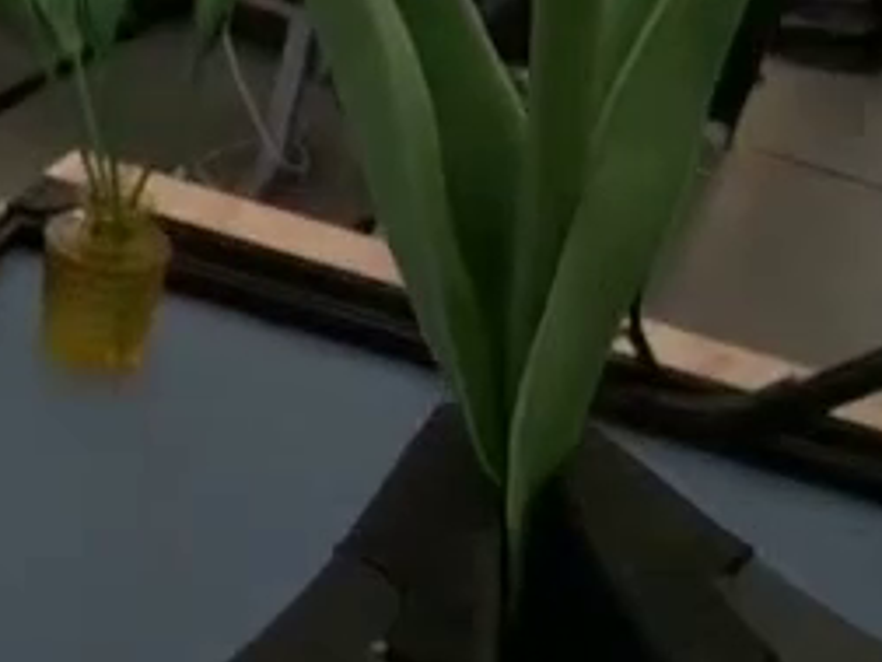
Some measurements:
Does a 100 mm opening suffice to grasp the vase near (110, 250) across its width? -> yes
How long does the vase near (110, 250) measure from end to end? -> 95 mm
What is the true 3D distance from the vase near (110, 250) to the long leaf near (652, 110)? -> 574 mm
Depth reading at the vase near (110, 250)? -> 638 mm
